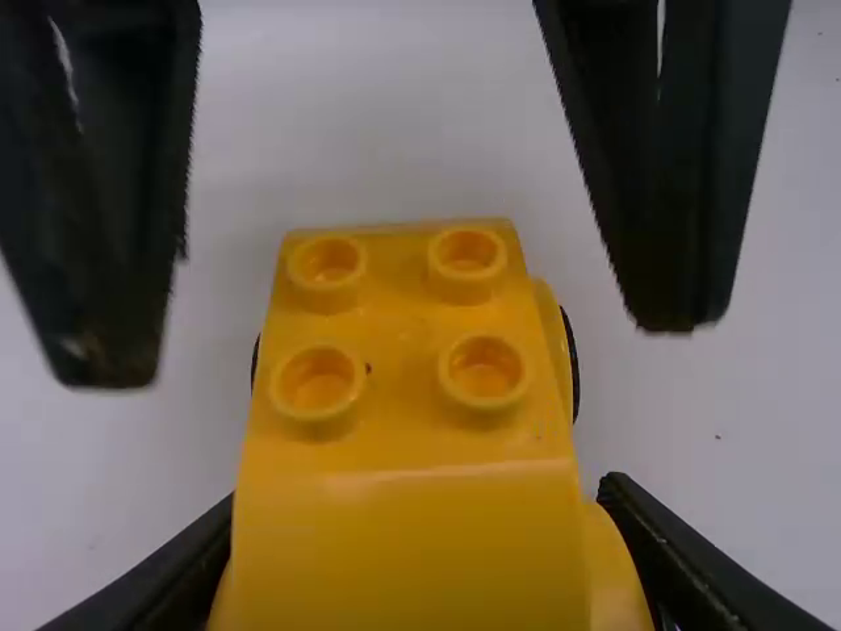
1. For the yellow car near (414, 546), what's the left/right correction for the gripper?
left 0.2 cm
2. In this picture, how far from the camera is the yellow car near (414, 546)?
5.4 cm
